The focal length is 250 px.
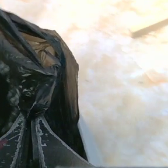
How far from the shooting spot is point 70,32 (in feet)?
1.821

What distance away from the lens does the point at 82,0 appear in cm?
57.7

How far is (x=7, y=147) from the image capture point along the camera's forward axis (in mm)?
85

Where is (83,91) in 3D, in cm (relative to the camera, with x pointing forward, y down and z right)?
(50.4, 1.5, -0.2)

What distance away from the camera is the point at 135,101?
0.478m

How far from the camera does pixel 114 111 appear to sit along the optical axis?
0.479 metres

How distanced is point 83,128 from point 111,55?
0.510 ft

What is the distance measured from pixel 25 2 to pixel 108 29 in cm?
22.5

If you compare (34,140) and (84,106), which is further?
(84,106)

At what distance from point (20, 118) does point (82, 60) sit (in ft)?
1.349

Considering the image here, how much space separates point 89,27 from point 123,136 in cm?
23.6

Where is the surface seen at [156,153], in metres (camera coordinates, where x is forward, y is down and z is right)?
(0.443, 0.115, 0.117)

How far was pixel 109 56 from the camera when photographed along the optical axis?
1.701 ft

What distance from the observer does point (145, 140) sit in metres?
0.453

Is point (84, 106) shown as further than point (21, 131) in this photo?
Yes

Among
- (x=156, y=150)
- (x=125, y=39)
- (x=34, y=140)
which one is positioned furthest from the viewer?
(x=125, y=39)

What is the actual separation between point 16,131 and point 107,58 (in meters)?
0.427

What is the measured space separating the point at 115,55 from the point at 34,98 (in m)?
0.392

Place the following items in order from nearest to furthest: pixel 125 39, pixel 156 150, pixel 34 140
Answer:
pixel 34 140, pixel 156 150, pixel 125 39

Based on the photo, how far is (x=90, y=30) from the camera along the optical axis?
0.546 m

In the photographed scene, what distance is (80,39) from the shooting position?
21.41 inches

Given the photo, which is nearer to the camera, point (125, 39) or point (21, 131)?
point (21, 131)

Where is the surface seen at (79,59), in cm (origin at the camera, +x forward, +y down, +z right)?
(52.9, -5.1, -1.2)
